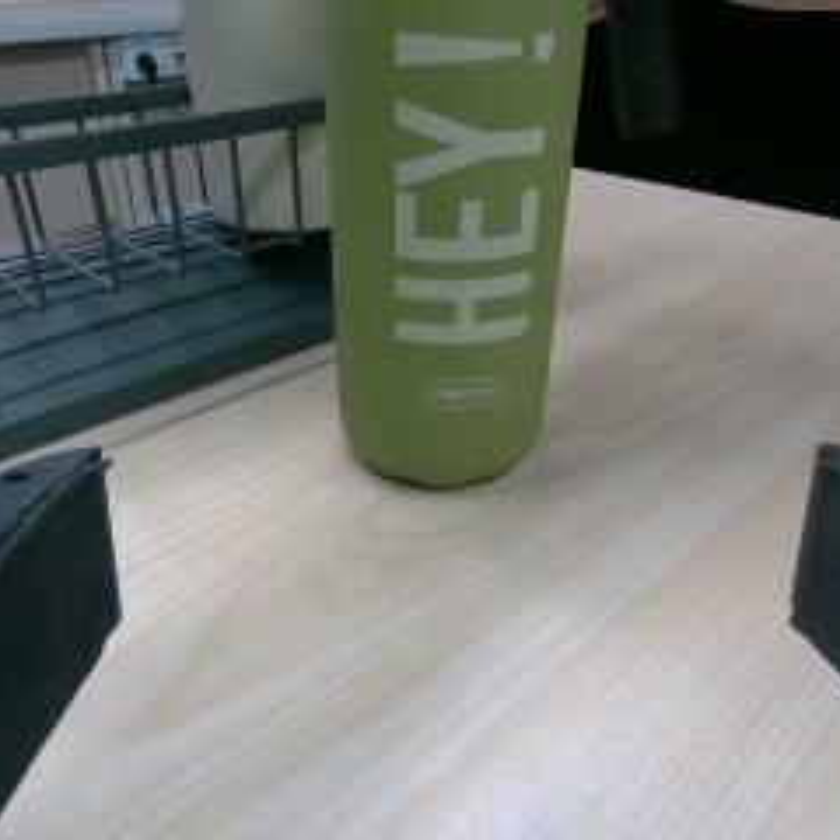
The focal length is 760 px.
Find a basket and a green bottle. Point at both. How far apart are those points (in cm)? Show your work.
Basket: at (89, 271), depth ~ 29.8 cm
Green bottle: at (453, 71), depth ~ 18.0 cm
Offset in the image plane ~ 13.6 cm
Depth offset = 29.8 - 18.0 = 11.8 cm
Distance = sqrt(offset in the image plane**2 + depth offset**2) = sqrt(13.6**2 + 11.8**2) = 18.0 cm
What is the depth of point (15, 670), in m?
0.07
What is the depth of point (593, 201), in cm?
55.5
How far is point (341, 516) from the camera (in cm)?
23.9
